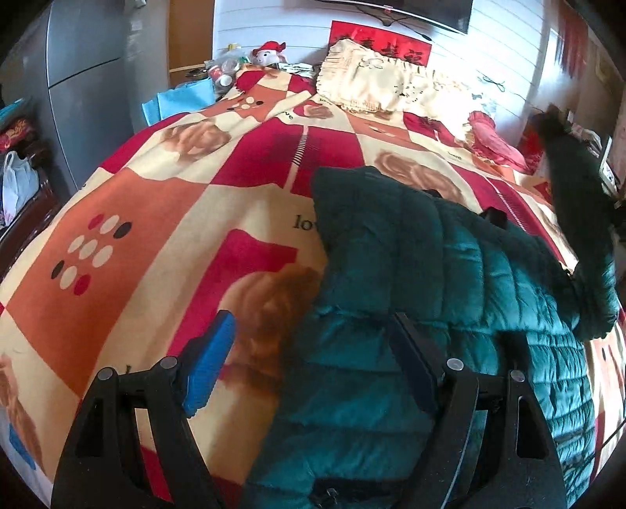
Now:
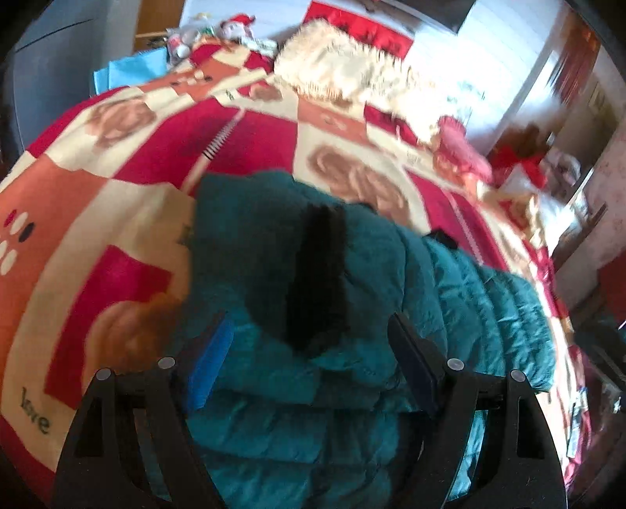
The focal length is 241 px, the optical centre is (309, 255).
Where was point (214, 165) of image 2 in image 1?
[304, 170]
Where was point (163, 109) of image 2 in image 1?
[234, 129]
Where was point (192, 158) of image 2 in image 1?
[283, 165]
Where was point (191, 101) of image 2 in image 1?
[256, 121]
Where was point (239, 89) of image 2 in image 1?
[294, 109]
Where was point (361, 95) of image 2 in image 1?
[397, 104]
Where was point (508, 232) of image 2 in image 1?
[546, 210]
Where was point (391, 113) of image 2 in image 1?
[427, 117]
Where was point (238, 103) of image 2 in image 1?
[298, 121]
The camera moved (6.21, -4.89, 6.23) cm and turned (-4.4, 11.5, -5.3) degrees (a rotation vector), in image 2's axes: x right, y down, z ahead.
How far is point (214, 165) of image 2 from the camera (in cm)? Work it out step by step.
Match in image 1: (304, 170)
Lens distortion: too large to triangulate
Depth ≈ 30.1 cm
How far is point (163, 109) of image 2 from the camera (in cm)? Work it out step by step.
Match in image 1: (234, 129)
Lens distortion: too large to triangulate
Depth ≈ 36.3 cm
